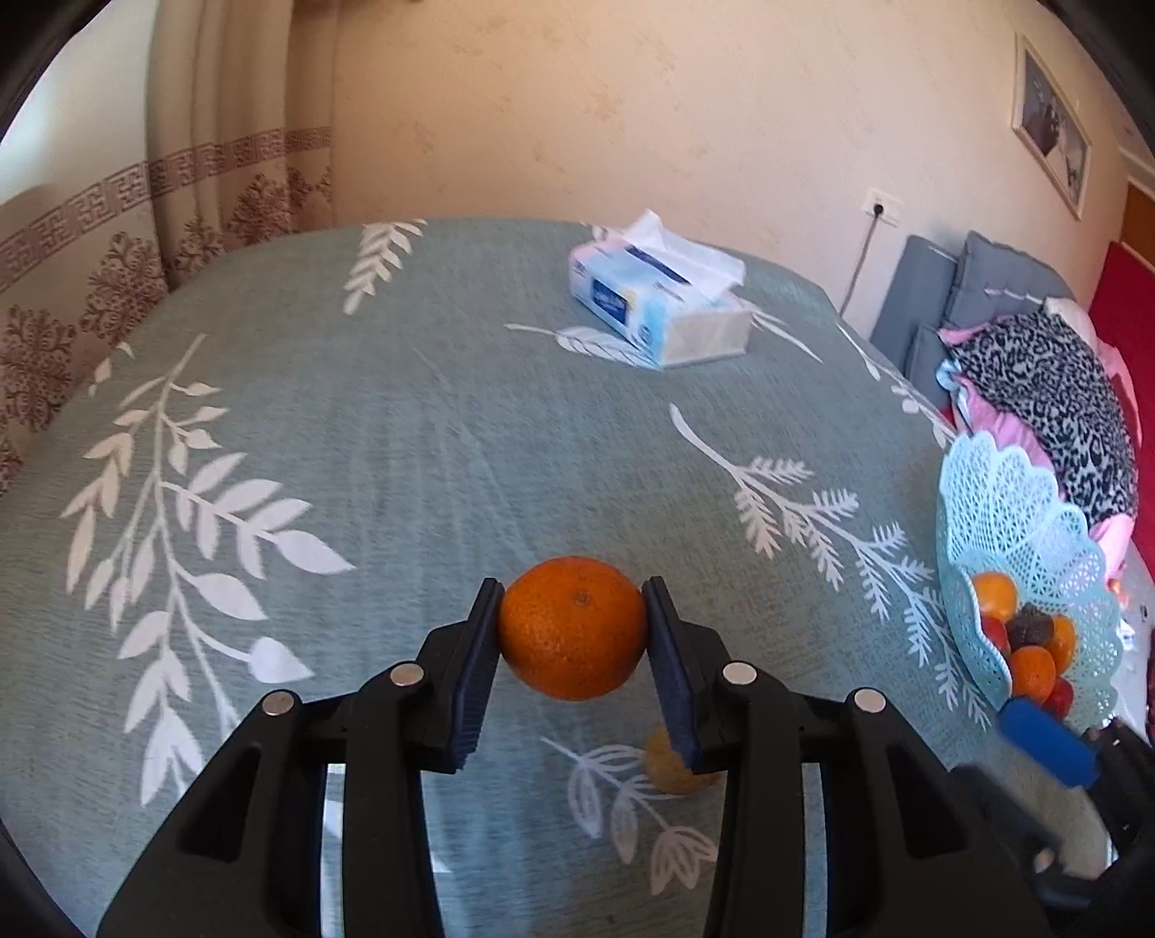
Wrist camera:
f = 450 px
Operator: Is it a mistake to think the orange at [571, 620] is smaller in real life than the tissue pack?
a) no
b) yes
Robot: a) no
Operator: Cutting a taut straight cable from the camera to each object, which object, the tissue pack or the orange at [571, 620], gets the shorter cable?
a) the orange
b) the tissue pack
Robot: a) the orange
Operator: If this photo were rotated 180 degrees, which would then sit nearer the bottom edge, the tissue pack or the orange at [571, 620]?
a) the tissue pack
b) the orange
Robot: a) the tissue pack
Operator: Which of the tissue pack or the orange at [571, 620] would be the wrong answer to 'which is bigger in real life?'
a) the tissue pack
b) the orange
Robot: b) the orange
Operator: Moving straight from the camera at a steady speed, which of the tissue pack or the orange at [571, 620] would be reached later?
a) the tissue pack
b) the orange
Robot: a) the tissue pack
